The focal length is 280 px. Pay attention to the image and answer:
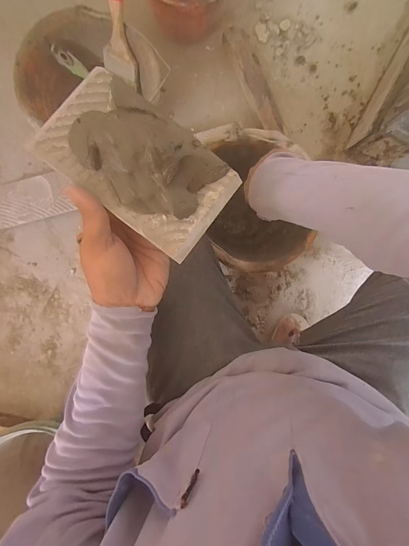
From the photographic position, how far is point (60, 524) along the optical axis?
22.6cm

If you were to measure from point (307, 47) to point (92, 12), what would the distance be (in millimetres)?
488

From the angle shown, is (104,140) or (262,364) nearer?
(104,140)

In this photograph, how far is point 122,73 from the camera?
55.2 centimetres

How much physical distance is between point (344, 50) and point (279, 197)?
63.0cm

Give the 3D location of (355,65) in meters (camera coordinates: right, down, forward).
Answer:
(0.369, -0.508, 0.674)

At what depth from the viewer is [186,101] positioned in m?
0.665

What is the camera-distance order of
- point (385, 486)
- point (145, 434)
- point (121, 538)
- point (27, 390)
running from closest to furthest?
point (385, 486) < point (121, 538) < point (145, 434) < point (27, 390)

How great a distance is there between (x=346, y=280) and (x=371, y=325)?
288mm

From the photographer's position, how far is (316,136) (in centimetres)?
67.3

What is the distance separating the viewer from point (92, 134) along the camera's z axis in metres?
0.208

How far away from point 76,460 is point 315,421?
0.735ft

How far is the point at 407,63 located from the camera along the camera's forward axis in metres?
0.566

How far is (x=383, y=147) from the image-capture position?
61.6 cm

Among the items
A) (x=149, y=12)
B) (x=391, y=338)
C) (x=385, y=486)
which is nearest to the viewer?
(x=385, y=486)

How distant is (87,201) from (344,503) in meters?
0.270

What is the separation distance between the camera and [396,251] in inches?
9.21

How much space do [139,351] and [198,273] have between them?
14.8 cm

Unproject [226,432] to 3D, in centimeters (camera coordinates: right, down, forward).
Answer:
(2.1, 14.9, 25.8)

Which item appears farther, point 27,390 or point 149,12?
point 27,390

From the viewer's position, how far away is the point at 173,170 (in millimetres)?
213

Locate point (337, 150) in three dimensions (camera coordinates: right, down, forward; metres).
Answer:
(0.326, -0.300, 0.675)

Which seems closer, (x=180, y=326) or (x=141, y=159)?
(x=141, y=159)
